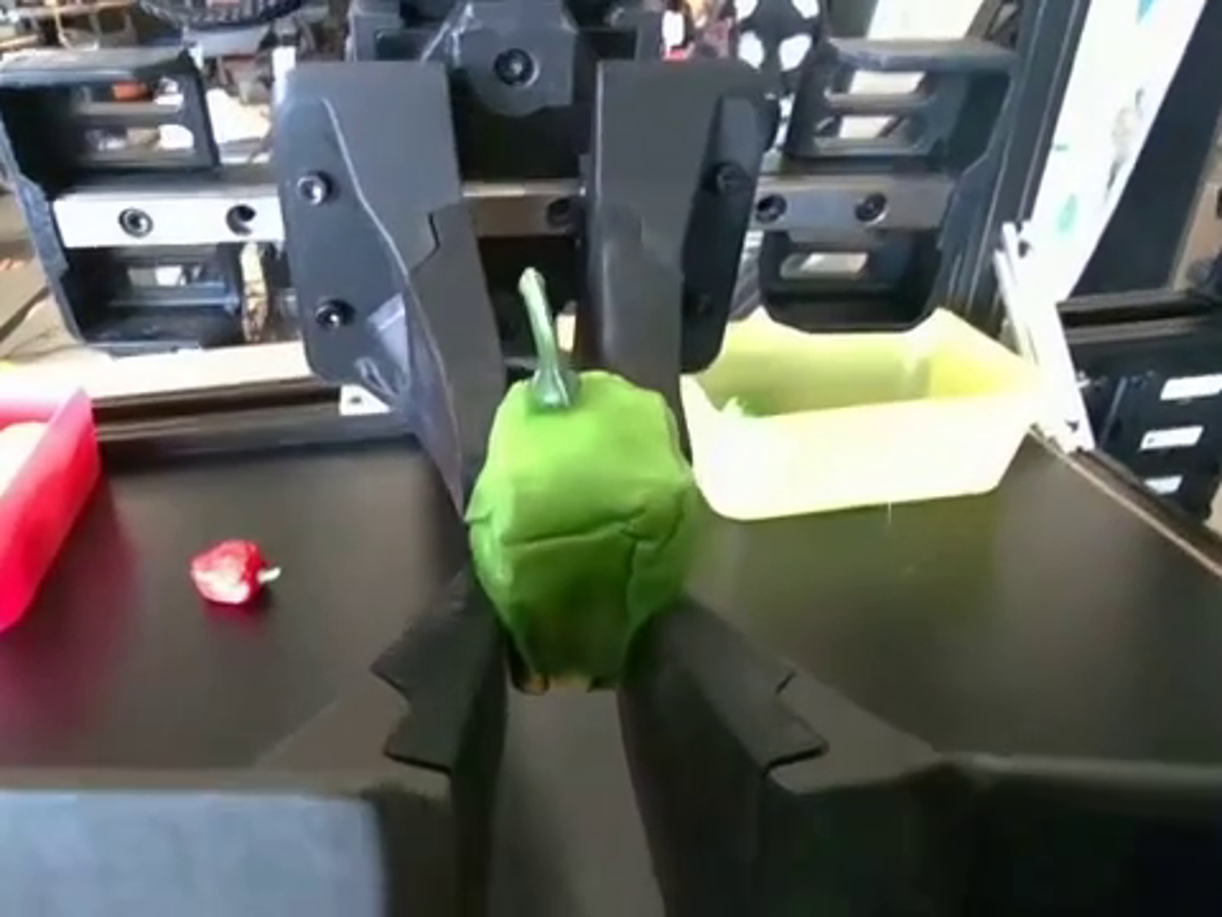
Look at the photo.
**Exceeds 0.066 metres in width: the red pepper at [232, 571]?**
No

